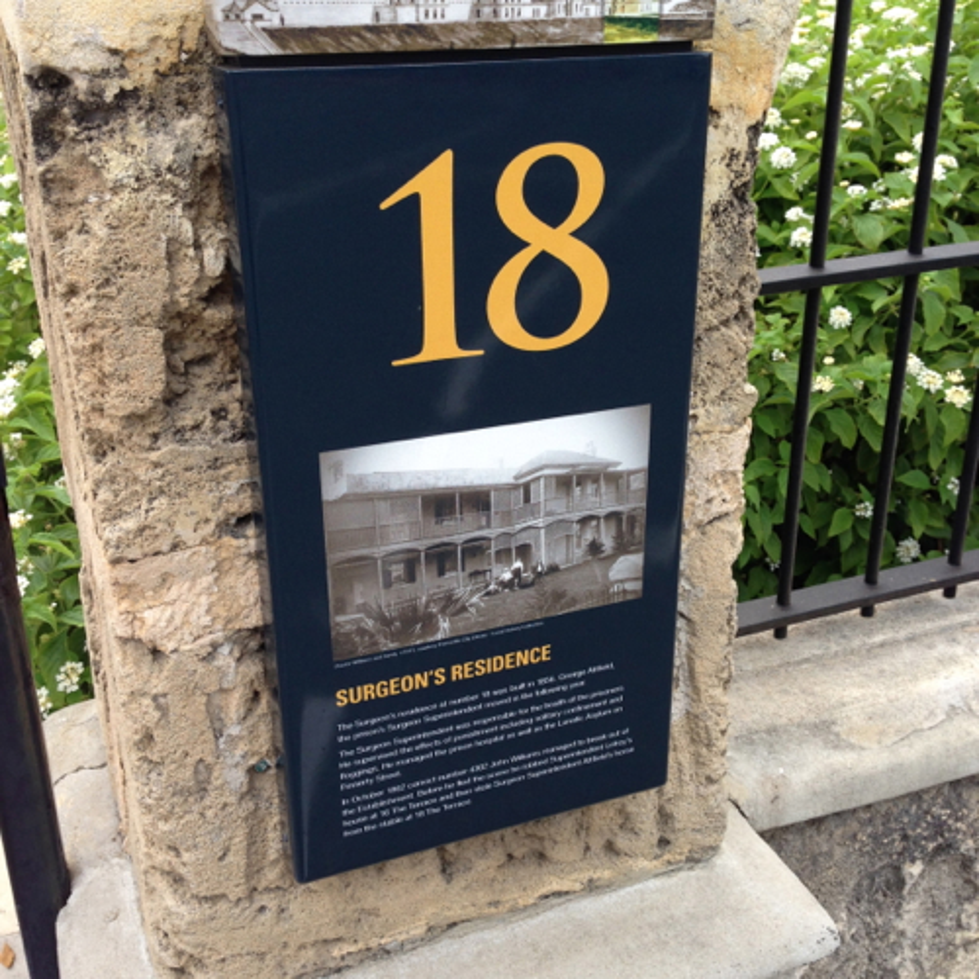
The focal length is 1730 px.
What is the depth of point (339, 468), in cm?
105.5
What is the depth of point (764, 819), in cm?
141.2
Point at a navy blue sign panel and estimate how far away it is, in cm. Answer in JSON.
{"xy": [470, 429], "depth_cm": 107.8}
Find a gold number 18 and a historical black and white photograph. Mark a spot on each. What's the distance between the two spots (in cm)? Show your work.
Gold number 18: at (517, 265), depth ≈ 105.2 cm
Historical black and white photograph: at (484, 527), depth ≈ 110.9 cm
Gap in the image plane ≈ 16.2 cm
Depth gap = 110.9 − 105.2 = 5.7 cm
Total distance = √(gap in the image plane² + depth gap²) = √(16.2² + 5.7²) = 17.2 cm
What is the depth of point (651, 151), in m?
1.064
